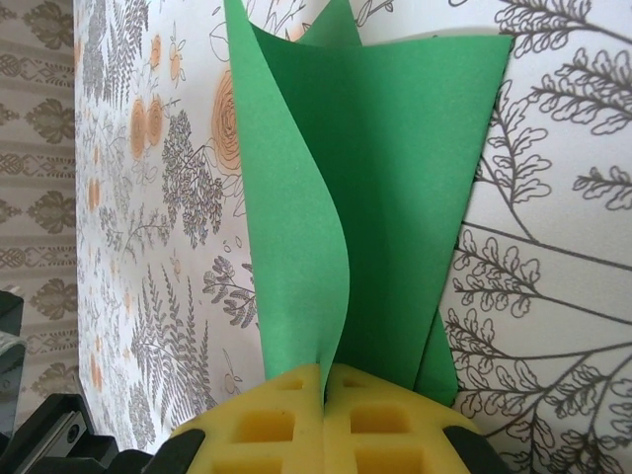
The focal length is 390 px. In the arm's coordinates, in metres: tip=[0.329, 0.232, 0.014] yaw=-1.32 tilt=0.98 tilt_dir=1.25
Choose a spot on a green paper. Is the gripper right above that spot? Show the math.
Green paper: at (389, 118)
Where the gripper would land: (348, 376)
Offset right in the image ~ 0.021 m
Offset up in the image ~ 0.060 m
Image right, in the arm's axes = (cos(yaw), sin(yaw)) = (cos(-1.32), sin(-1.32)) = (0.248, -0.969)
Image up, in the arm's axes = (-sin(yaw), cos(yaw)) = (0.969, 0.248)
Move = offset right * image right + offset up * image up = 0.021 * (0.248, -0.969) + 0.060 * (0.969, 0.248) = (0.063, -0.005) m
Goal = tip + move = (0.329, 0.232) + (0.063, -0.005) = (0.392, 0.227) m
Length of the move = sqrt(0.063**2 + (-0.005)**2) = 0.063 m
Lined up (within 0.02 m)? 0.063 >= 0.02, so no
